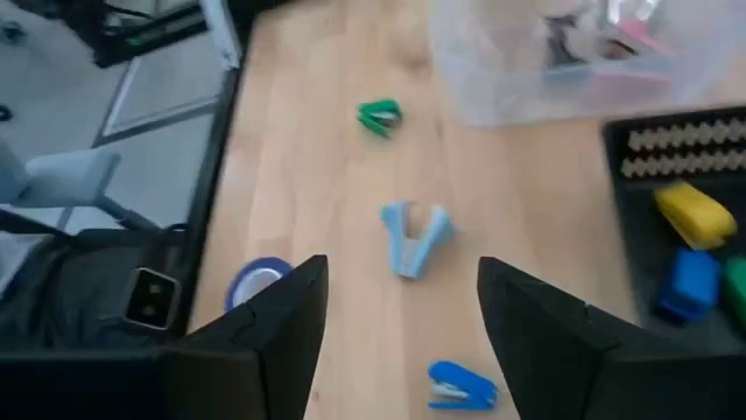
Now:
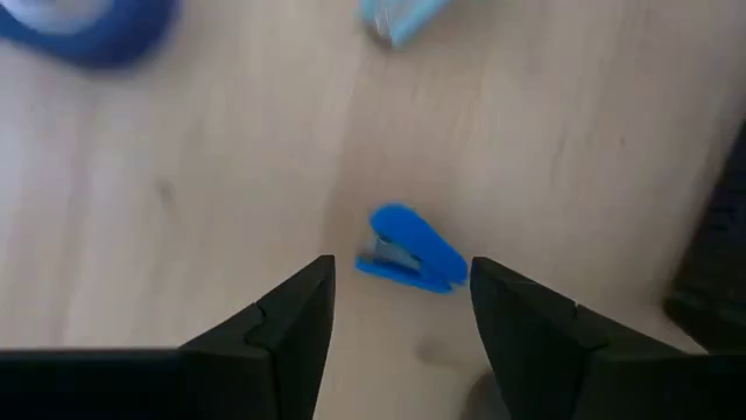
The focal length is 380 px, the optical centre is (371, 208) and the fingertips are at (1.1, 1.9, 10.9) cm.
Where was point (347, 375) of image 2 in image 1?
out of view
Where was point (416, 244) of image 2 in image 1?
[460, 380]
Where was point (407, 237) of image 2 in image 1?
[454, 378]
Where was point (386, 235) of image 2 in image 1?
[440, 379]
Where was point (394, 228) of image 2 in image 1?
[445, 374]
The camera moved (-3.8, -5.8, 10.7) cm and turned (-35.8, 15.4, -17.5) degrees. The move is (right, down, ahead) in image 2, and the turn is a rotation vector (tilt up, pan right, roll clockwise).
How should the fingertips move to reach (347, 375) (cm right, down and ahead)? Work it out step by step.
Match in image 1: out of view, so can't triangulate
Depth by eye ≈ 15.2 cm
Right of the camera = (x - centre x) * depth / focal length = (347 - 371) * 15.2 / 380 = -1.0 cm
Down from the camera = (y - centre y) * depth / focal length = (375 - 208) * 15.2 / 380 = 6.7 cm
From the fingertips = (right, down, depth) - fingertips = (-1.0, 6.7, 15.2) - (1.1, 1.9, 10.9) = (-2.1, 4.8, 4.3) cm
If I closed now, would that point be between the fingertips? no
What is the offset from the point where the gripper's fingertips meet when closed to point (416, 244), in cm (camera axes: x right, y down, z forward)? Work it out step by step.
Match in image 1: (460, 380)
Lens distortion: small
Corrected for the turn = (460, 380) rotated by (35.8, -15.4, 17.5) degrees = (336, 134)
Parallax in y = 134 - 244 = -110 px
Pixels from centre = 134 - 208 = -74 px
Depth = (focal length * move down - pixels from centre * move ahead) / parallax = (380 * (-5.8) - (-74) * 10.7) / (-110) = (-2204 - (-791.8)) / (-110) = -1412.2 / (-110) = 12.8 cm
Right of the camera = (x - centre x) * depth / focal length = (416 - 371) * 12.8 / 380 = 1.5 cm
Down from the camera = (y - centre y) * depth / focal length = (244 - 208) * 12.8 / 380 = 1.2 cm
From the fingertips = (right, down, depth) - fingertips = (1.5, 1.2, 12.8) - (1.1, 1.9, 10.9) = (0.4, -0.7, 1.9) cm
If I closed now, would that point be between the fingertips? no
